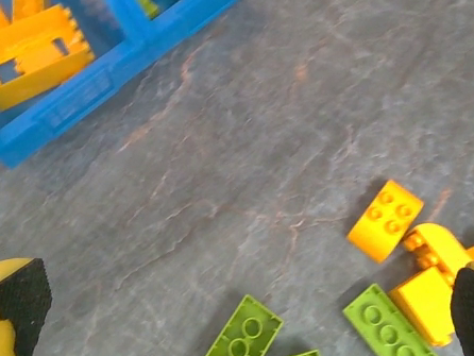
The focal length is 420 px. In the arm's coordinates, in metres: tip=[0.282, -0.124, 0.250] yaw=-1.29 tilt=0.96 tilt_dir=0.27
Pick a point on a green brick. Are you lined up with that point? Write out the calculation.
Green brick: at (239, 340)
Where the gripper would land, going straight down: (251, 331)
Gap right in the picture ~ -0.008 m
Gap up in the picture ~ -0.006 m
Picture right, in the arm's axes = (cos(yaw), sin(yaw)) = (cos(-1.29), sin(-1.29)) = (0.277, -0.961)
Picture up, in the arm's axes = (-sin(yaw), cos(yaw)) = (0.961, 0.277)
Move = gap right * picture right + gap up * picture up = -0.008 * (0.277, -0.961) + (-0.006) * (0.961, 0.277) = (-0.008, 0.006) m
New position = tip + move = (0.282, -0.124) + (-0.008, 0.006) = (0.274, -0.118) m
Length of the move = sqrt((-0.008)**2 + 0.006**2) = 0.010 m
Lined up (within 0.02 m)? 0.010 < 0.02, so yes
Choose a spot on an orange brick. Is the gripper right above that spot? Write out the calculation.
Orange brick: at (386, 220)
Where the gripper would land, going straight down: (251, 331)
Gap right in the picture ~ 0.104 m
Gap up in the picture ~ 0.076 m
Picture right, in the arm's axes = (cos(yaw), sin(yaw)) = (cos(-1.29), sin(-1.29)) = (0.277, -0.961)
Picture up, in the arm's axes = (-sin(yaw), cos(yaw)) = (0.961, 0.277)
Move = gap right * picture right + gap up * picture up = 0.104 * (0.277, -0.961) + 0.076 * (0.961, 0.277) = (0.102, -0.079) m
New position = tip + move = (0.282, -0.124) + (0.102, -0.079) = (0.384, -0.203) m
Length of the move = sqrt(0.102**2 + (-0.079)**2) = 0.129 m
Lined up (within 0.02 m)? 0.129 >= 0.02, so no
